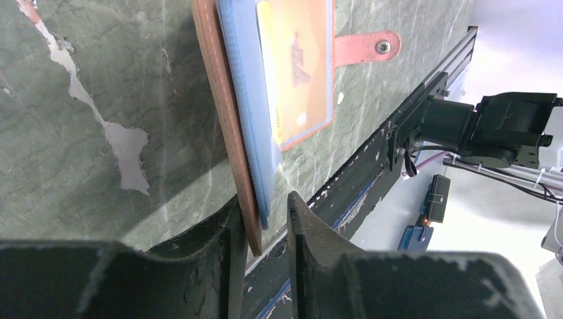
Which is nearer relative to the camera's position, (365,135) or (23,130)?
(23,130)

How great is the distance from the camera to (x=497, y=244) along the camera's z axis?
92.8 centimetres

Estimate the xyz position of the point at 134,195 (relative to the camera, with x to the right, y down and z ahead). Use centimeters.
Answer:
(-6.9, 1.6, 13.4)

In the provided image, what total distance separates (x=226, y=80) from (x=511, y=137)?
14.17 inches

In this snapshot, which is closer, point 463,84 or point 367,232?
point 367,232

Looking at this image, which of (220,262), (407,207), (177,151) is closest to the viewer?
(220,262)

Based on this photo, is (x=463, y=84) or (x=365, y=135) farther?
(x=463, y=84)

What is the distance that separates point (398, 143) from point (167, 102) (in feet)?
1.044

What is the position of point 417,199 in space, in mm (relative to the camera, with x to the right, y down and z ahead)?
(291, 80, 607)

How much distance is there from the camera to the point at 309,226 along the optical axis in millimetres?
96

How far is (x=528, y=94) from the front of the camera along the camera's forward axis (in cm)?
32.6

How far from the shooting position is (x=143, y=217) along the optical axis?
14.1 cm

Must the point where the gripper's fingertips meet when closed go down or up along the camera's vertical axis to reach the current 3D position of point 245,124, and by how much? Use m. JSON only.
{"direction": "up", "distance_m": 0.031}

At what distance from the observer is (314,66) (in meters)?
0.199

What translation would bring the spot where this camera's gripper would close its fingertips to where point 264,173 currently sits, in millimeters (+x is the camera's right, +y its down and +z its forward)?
(-1, -12, -27)

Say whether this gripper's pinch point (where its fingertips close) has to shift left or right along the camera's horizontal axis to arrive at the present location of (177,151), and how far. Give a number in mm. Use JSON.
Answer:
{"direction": "left", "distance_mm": 46}

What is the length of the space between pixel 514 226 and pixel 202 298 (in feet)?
3.814

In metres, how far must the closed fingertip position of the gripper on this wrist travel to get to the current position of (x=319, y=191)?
0.132

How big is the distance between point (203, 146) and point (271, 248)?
120 mm

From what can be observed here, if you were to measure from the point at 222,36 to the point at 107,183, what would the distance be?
0.269 ft

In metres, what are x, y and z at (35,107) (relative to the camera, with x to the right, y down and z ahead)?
(-0.085, -0.019, 0.098)

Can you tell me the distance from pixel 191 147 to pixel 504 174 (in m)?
0.747

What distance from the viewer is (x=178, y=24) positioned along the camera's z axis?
0.412ft

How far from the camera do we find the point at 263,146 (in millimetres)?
119

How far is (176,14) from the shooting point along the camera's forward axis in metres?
0.124

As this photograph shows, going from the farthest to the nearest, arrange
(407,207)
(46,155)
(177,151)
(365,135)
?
1. (407,207)
2. (365,135)
3. (177,151)
4. (46,155)

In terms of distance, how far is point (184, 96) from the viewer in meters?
0.138
